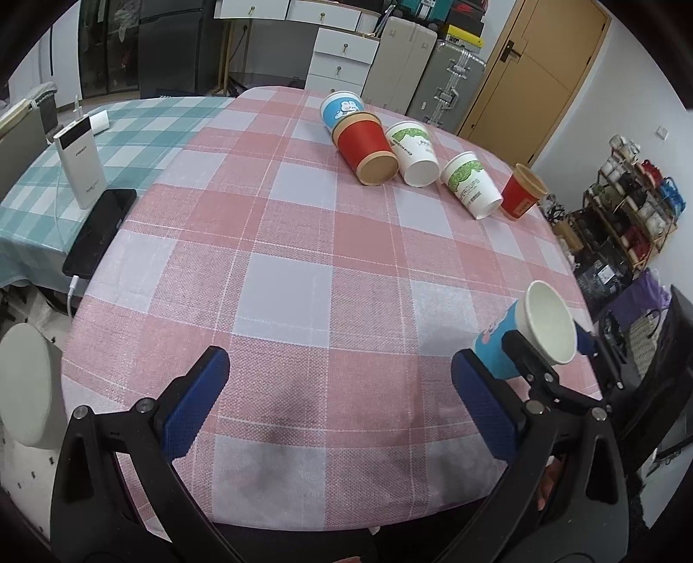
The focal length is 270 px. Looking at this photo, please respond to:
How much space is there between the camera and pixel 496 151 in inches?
81.51

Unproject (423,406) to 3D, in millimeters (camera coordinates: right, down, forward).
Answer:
(66, 107, 186)

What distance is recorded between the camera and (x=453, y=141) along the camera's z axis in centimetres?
55.4

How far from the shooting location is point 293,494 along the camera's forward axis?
0.13m

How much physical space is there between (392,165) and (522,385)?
299mm

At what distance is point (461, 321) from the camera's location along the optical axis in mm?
244

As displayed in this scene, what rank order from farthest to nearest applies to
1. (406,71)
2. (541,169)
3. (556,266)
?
(541,169) > (406,71) > (556,266)

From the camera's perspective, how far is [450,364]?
213 mm

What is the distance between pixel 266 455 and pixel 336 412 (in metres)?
0.06

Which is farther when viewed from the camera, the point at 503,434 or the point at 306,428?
the point at 306,428

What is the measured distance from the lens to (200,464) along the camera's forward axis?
0.398 ft

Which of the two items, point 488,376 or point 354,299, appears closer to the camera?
point 488,376

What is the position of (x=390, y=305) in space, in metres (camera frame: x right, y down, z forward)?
(0.045, 0.030, 0.234)

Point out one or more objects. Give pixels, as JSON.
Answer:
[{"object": "shoe rack", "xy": [628, 204]}, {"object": "black phone", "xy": [100, 232]}, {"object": "white power bank", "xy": [80, 167]}, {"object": "teal checked cloth", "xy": [130, 126]}]

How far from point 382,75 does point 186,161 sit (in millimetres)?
1497

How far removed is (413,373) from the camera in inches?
7.90

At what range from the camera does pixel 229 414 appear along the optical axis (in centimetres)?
14.8

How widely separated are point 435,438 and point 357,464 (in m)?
0.07
